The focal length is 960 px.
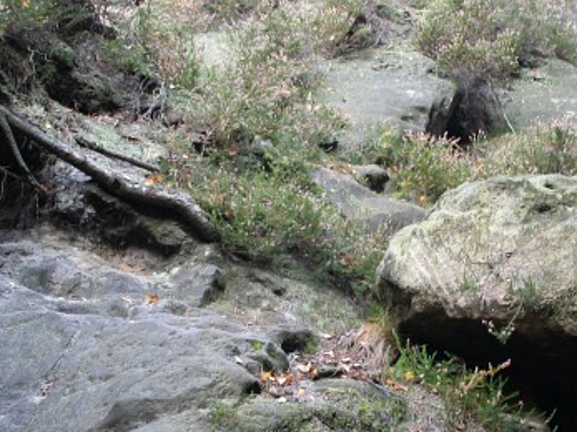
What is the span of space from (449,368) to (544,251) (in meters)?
1.12

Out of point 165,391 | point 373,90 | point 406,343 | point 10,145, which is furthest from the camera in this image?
point 373,90

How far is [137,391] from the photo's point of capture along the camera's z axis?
6175 mm

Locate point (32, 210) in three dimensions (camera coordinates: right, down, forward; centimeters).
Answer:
(-230, -4, 902)

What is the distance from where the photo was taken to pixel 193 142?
9.93 m

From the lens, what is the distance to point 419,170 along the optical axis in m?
10.7

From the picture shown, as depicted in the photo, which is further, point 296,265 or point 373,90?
point 373,90

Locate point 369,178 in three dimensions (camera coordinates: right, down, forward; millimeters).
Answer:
(914, -410, 10687)

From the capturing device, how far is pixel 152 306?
25.5 feet

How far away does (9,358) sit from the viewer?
22.4ft

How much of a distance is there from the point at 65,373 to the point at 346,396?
6.29ft

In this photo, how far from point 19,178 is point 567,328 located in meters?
5.15

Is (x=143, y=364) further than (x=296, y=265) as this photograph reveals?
No

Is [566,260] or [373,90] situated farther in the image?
[373,90]

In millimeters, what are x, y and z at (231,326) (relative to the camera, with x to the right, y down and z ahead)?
(-425, 848, 7346)

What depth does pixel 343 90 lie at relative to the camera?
13.0 meters

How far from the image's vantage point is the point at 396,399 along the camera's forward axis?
656cm

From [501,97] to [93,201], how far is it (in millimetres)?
7358

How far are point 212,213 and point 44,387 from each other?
2707mm

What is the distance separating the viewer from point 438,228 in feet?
24.9

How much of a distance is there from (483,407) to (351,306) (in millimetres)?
2198

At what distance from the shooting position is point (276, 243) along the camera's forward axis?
8.65 meters

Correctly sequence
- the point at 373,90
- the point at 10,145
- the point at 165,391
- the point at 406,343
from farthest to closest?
the point at 373,90 > the point at 10,145 > the point at 406,343 > the point at 165,391
